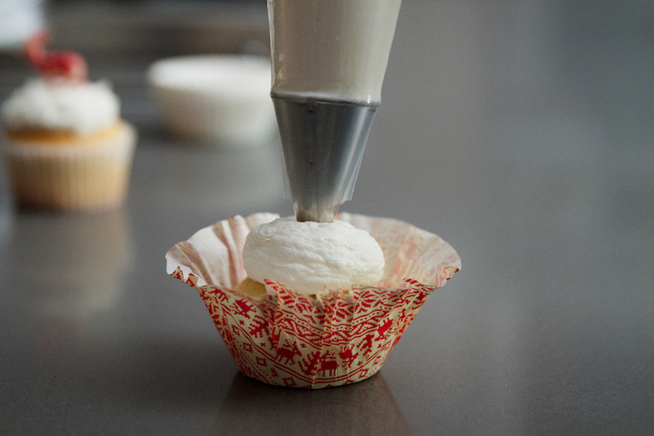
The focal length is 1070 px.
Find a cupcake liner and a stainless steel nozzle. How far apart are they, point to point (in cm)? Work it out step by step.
Cupcake liner: pixel (319, 320), depth ≈ 30.3 cm
Stainless steel nozzle: pixel (322, 151), depth ≈ 31.2 cm
Gap in the image plane ≈ 4.8 cm
Depth gap = 31.2 - 30.3 = 0.9 cm
Straight-line distance = sqrt(gap in the image plane^2 + depth gap^2) = sqrt(4.8^2 + 0.9^2) = 4.9 cm
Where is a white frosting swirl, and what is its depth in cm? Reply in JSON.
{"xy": [312, 254], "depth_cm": 31.1}
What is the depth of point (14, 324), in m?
0.368
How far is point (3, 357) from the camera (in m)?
0.341
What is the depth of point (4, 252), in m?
0.449
